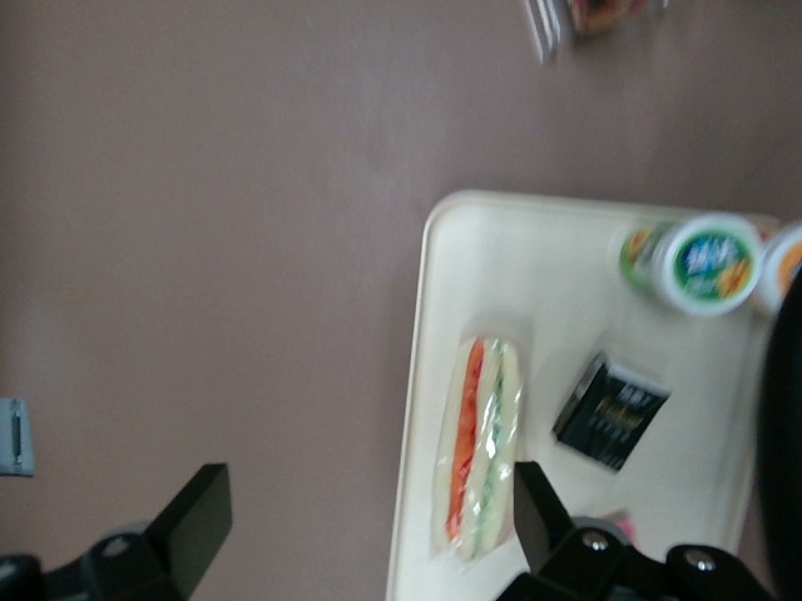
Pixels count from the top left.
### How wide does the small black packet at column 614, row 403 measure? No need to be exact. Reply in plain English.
In reality, the small black packet at column 614, row 403 is 55 mm wide.

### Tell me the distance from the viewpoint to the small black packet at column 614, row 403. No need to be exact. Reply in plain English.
Along the camera's viewing axis, the small black packet at column 614, row 403 is 344 mm out.

